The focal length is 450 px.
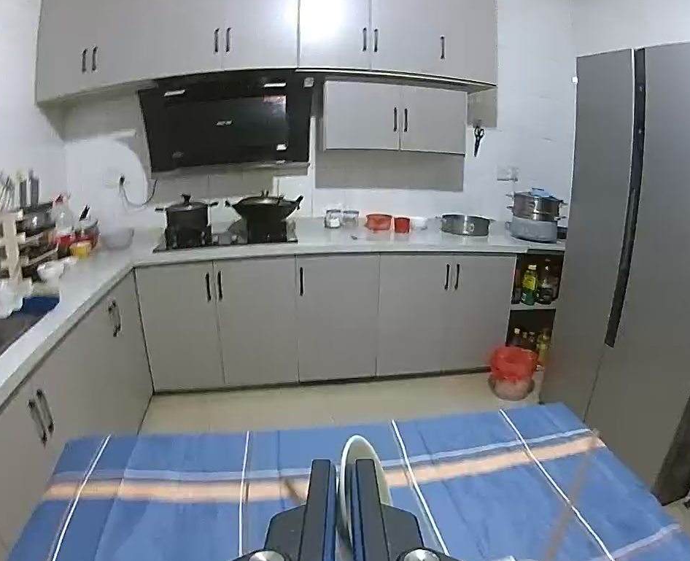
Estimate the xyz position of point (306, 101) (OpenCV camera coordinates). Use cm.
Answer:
(-19.6, -94.5, 222.4)

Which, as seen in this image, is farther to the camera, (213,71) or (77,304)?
(213,71)

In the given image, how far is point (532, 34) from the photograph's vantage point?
2.538m

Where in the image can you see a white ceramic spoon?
(357,448)

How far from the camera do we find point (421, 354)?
7.759 feet

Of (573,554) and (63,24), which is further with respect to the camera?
(63,24)

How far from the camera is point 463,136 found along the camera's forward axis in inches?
94.13

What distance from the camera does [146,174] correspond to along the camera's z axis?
2374 millimetres

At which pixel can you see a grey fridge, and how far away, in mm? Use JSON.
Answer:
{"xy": [639, 250], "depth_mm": 1438}

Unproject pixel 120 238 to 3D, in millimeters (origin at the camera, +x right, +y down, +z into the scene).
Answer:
(-1203, -263, 2215)

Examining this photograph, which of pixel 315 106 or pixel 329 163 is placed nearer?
pixel 315 106

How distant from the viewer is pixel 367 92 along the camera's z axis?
2209mm

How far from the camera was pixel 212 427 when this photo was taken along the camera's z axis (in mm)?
1917

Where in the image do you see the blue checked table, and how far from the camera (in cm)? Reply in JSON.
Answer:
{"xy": [172, 527], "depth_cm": 42.1}

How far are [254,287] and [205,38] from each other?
1286 millimetres

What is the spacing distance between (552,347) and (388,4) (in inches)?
75.80

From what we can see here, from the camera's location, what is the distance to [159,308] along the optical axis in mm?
2045

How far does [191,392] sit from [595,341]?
198.4 cm

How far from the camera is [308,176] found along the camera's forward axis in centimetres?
255.6

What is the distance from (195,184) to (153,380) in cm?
111.5
